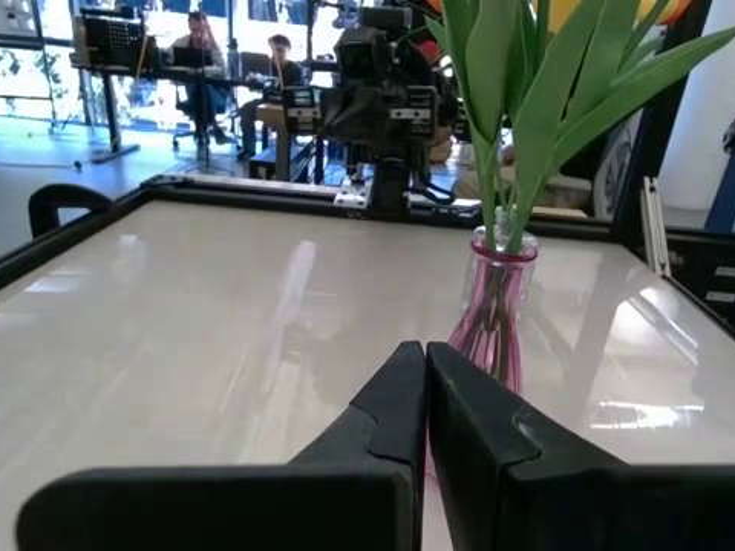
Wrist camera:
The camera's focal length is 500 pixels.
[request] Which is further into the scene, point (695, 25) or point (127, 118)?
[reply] point (127, 118)
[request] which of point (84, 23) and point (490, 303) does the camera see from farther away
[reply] point (84, 23)
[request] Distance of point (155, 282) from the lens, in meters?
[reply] 0.517 m
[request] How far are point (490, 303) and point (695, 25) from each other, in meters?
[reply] 0.609 m
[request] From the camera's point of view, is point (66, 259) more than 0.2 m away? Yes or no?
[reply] yes
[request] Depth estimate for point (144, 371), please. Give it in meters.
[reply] 0.380 m
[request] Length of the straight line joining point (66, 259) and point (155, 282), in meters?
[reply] 0.119 m
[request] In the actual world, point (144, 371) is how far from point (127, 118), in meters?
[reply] 4.940 m
